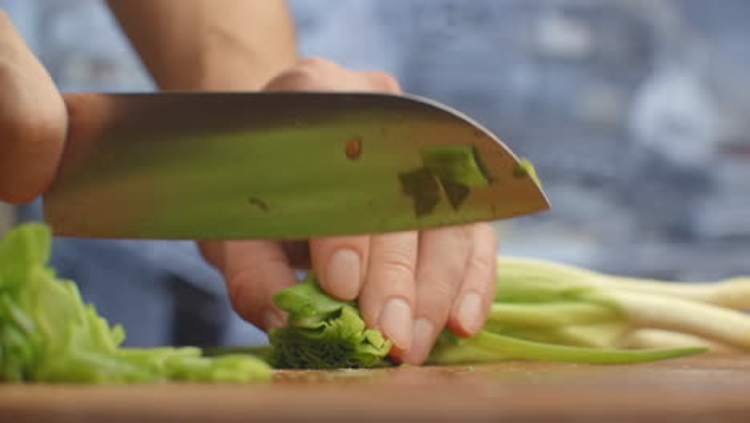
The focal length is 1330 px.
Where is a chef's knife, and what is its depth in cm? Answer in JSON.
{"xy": [279, 165], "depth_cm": 46.4}
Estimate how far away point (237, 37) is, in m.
0.666
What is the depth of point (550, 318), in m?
0.543
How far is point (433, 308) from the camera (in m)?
0.491
